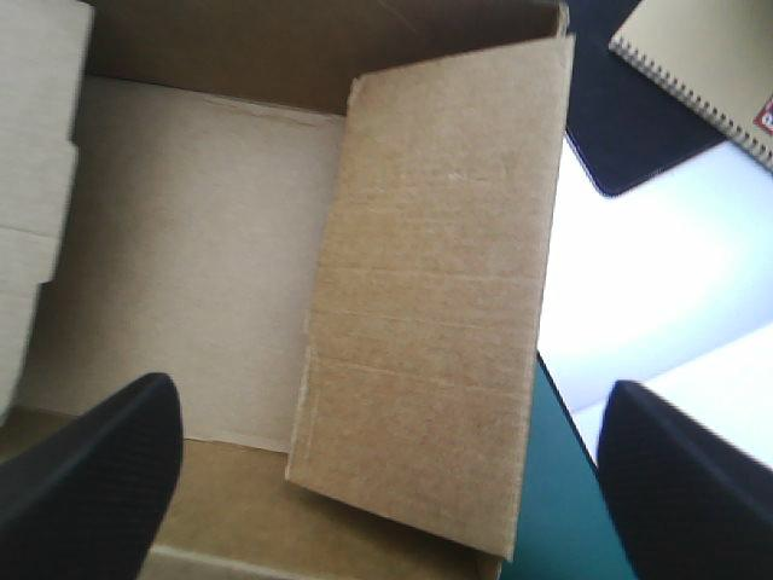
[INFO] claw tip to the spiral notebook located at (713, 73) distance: 42.5 centimetres
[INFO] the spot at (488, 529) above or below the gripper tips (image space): below
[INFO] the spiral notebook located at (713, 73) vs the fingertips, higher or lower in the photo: higher
